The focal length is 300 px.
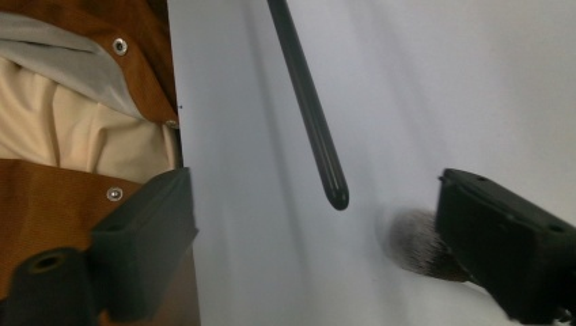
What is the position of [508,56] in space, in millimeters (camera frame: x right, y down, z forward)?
(119, -57, 156)

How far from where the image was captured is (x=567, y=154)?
149 millimetres

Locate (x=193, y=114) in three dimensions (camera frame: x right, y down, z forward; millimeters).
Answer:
(-59, -31, 185)

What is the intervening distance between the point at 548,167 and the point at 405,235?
0.08 metres

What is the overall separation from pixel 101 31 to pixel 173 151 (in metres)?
0.11

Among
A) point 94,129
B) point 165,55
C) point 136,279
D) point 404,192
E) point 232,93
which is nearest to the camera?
point 136,279

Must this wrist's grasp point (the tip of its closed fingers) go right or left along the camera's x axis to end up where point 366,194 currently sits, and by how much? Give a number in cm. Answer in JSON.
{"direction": "right", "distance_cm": 3.5}

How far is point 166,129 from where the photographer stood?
0.24 metres

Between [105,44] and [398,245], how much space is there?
0.859 ft

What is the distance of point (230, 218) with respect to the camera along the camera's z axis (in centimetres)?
17.8

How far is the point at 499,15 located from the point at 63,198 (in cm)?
29.1

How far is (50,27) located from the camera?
0.737 feet

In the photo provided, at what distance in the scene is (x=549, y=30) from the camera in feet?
0.50

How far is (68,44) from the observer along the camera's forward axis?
0.23m

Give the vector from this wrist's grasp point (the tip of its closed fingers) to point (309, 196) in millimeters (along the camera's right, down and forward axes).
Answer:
(4, 11, 58)

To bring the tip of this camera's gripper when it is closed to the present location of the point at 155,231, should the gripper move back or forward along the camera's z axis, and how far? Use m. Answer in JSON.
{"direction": "back", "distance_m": 0.041}

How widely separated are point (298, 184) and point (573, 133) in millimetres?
144

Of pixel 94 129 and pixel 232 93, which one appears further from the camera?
pixel 94 129

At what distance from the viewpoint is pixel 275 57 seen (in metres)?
0.18

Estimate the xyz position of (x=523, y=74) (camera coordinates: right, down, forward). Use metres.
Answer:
(0.125, -0.047, 0.154)

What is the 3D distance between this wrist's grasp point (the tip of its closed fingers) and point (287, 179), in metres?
0.06

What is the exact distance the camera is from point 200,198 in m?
0.18

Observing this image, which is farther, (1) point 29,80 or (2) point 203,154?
(1) point 29,80

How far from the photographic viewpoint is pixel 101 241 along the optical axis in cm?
6.1

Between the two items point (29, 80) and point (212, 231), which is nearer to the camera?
point (212, 231)

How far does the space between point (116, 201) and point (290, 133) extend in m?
0.14

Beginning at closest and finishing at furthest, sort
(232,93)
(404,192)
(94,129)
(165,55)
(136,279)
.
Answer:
(136,279), (404,192), (232,93), (94,129), (165,55)
